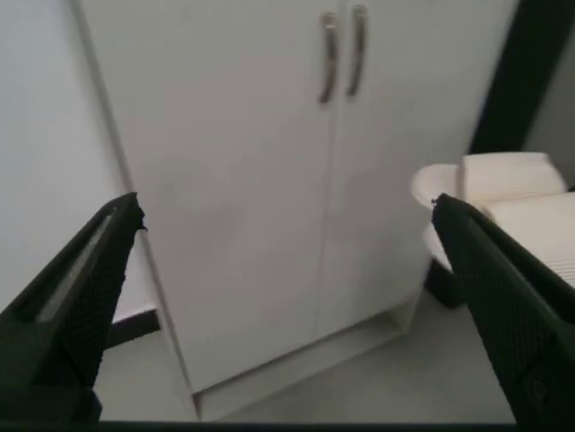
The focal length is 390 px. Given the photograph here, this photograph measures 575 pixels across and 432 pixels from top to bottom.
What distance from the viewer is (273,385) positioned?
782mm

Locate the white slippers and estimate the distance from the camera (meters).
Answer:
(528, 210), 0.277 meters

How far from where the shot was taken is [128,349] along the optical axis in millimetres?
818

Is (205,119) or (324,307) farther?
(324,307)

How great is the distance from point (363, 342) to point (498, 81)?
23.09 inches

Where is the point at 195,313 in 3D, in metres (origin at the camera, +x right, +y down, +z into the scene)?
(-0.122, 0.129, 0.503)

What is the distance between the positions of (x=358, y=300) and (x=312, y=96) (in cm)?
41.6

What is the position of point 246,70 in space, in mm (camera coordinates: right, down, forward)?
(-39, -134, 358)

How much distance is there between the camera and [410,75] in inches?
18.69

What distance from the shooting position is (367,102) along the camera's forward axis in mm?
461

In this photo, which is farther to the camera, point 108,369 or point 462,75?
point 108,369

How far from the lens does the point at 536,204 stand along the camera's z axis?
11.01 inches

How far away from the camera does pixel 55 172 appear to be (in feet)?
1.810

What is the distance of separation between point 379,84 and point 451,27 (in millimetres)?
116

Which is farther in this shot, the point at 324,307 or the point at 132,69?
the point at 324,307

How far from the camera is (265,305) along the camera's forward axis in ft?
1.903

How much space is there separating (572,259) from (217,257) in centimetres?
34.0

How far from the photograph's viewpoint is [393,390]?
813 millimetres
